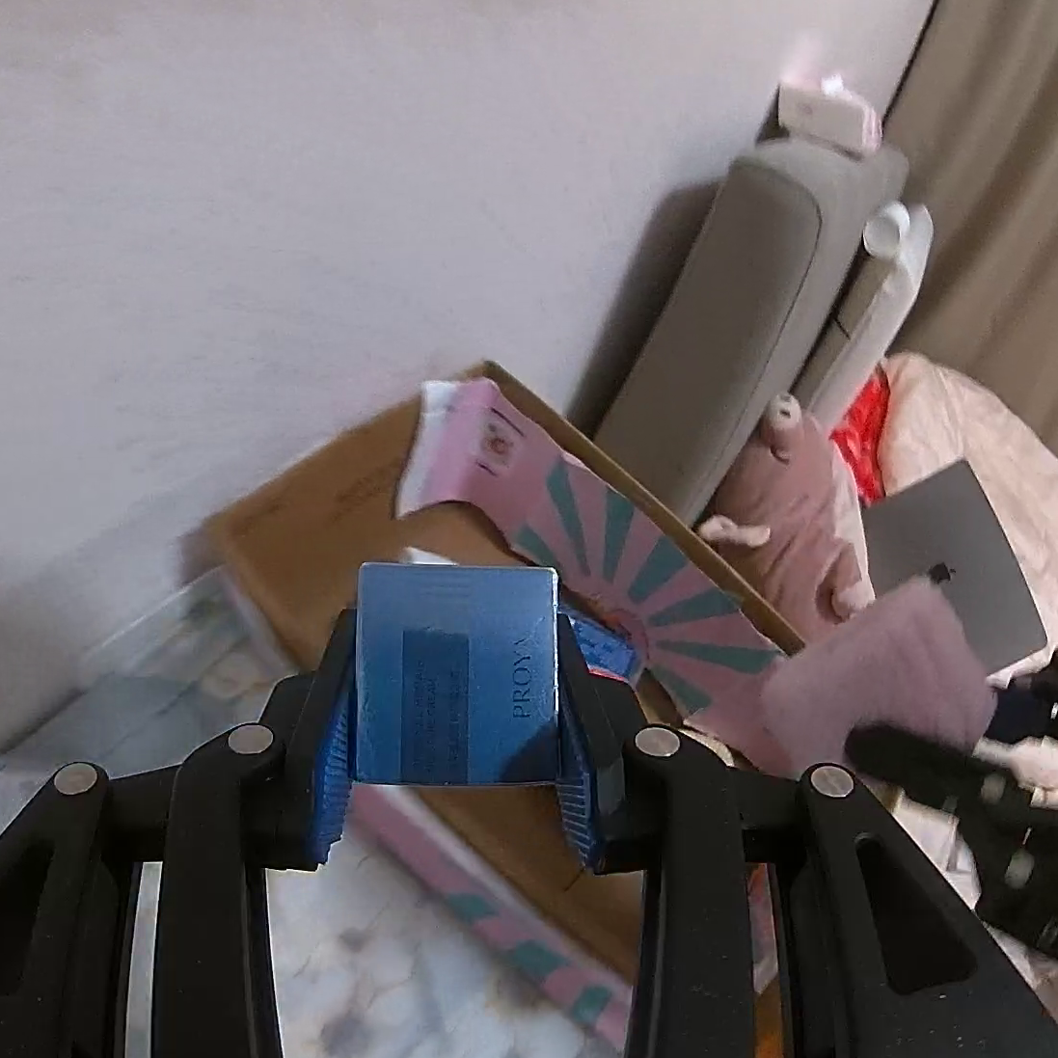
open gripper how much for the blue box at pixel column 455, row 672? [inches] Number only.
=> 1.4
